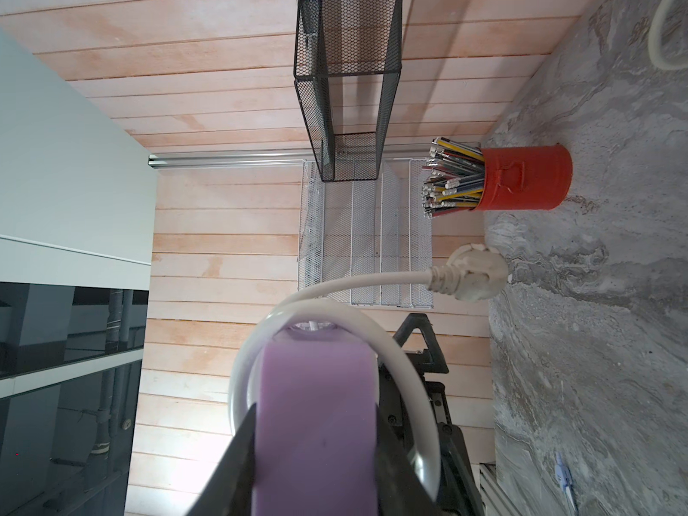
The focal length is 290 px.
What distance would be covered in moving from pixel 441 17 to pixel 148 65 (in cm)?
52.5

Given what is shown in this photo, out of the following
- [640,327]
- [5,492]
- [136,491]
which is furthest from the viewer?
[5,492]

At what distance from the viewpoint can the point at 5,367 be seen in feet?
5.10

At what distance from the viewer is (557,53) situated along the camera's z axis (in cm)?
46.3

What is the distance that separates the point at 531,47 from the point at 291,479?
645 mm

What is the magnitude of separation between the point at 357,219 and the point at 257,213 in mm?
302

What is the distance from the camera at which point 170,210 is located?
32.81 inches

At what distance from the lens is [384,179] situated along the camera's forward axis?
0.72m

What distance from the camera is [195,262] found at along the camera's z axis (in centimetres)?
81.1

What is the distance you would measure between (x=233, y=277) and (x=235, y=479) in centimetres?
79.1

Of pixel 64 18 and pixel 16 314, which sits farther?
pixel 16 314

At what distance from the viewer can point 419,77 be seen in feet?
1.84

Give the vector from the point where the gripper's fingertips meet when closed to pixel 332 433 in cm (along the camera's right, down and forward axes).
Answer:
(0.5, -0.4, -1.5)

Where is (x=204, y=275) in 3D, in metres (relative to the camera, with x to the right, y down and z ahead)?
(-0.409, 0.047, 0.806)

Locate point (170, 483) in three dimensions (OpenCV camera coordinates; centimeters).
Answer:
(-47.6, 57.5, 74.7)

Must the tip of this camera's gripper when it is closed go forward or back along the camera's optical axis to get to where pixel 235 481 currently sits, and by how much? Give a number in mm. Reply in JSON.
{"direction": "back", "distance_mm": 30}

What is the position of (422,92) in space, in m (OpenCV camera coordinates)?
(0.155, -0.314, 0.600)

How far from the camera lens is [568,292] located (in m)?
0.45

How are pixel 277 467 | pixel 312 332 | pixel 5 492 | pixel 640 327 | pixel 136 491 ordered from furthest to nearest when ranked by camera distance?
pixel 5 492 > pixel 136 491 > pixel 640 327 > pixel 312 332 > pixel 277 467

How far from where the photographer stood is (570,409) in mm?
441

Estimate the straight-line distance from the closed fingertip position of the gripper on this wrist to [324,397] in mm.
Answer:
18

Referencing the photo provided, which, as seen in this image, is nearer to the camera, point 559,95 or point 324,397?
point 324,397

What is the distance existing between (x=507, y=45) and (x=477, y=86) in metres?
0.09

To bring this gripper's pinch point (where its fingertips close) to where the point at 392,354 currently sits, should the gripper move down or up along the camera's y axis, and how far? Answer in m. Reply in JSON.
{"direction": "up", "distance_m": 0.019}

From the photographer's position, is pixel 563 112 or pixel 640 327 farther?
pixel 563 112

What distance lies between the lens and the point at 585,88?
1.347 feet

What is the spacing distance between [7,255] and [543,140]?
2107 millimetres
